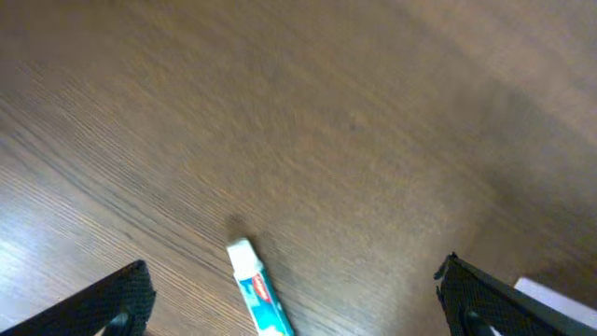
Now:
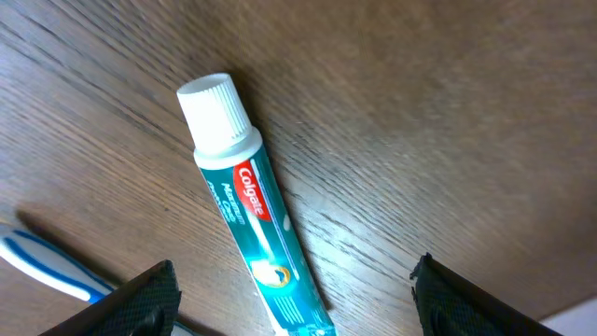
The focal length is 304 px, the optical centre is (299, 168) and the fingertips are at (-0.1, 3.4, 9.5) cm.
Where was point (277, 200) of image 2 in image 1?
[273, 293]
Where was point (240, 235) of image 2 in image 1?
[257, 314]
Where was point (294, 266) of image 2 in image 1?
[286, 331]
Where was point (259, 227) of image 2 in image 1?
[266, 307]
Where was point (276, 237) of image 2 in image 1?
[275, 312]
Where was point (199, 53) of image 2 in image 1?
[233, 233]
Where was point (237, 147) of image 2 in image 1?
[254, 266]
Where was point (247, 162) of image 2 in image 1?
[258, 274]
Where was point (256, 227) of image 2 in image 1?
[264, 307]
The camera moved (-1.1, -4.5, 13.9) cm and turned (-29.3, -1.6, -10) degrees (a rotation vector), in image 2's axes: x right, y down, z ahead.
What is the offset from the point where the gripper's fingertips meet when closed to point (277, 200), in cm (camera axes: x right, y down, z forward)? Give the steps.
Same point in image 1: (273, 293)
Lens distortion: small
With the camera's turn undone = (273, 293) rotated by (29.3, 1.6, 10) degrees = (276, 126)
Disparity in y = 126 - 200 = -74 px
Pixels from centre = 126 - 168 = -42 px
Depth = (focal length * move down - pixels from centre * move ahead) / disparity = (304 * (-4.5) - (-42) * 13.9) / (-74) = (-1368 - (-583.8)) / (-74) = -784.2 / (-74) = 10.6 cm
Right of the camera = (x - centre x) * depth / focal length = (277 - 299) * 10.6 / 304 = -0.8 cm
Down from the camera = (y - centre y) * depth / focal length = (200 - 168) * 10.6 / 304 = 1.1 cm
From the fingertips = (right, down, depth) - fingertips = (-0.8, 1.1, 10.6) - (-0.1, 3.4, 9.5) = (-0.7, -2.3, 1.1) cm
Between the fingers? no
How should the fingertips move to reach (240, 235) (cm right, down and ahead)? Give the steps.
Same point in image 1: (257, 314)
Lens distortion: small
With the camera's turn undone = (257, 314) rotated by (29.3, 1.6, 10) degrees = (260, 141)
Disparity in y = 141 - 235 = -94 px
Pixels from centre = 141 - 168 = -27 px
Depth = (focal length * move down - pixels from centre * move ahead) / disparity = (304 * (-4.5) - (-27) * 13.9) / (-94) = (-1368 - (-375.3)) / (-94) = -992.7 / (-94) = 10.6 cm
Right of the camera = (x - centre x) * depth / focal length = (240 - 299) * 10.6 / 304 = -2.1 cm
Down from the camera = (y - centre y) * depth / focal length = (235 - 168) * 10.6 / 304 = 2.3 cm
From the fingertips = (right, down, depth) - fingertips = (-2.1, 2.3, 10.6) - (-0.1, 3.4, 9.5) = (-2.0, -1.1, 1.1) cm
Between the fingers? maybe
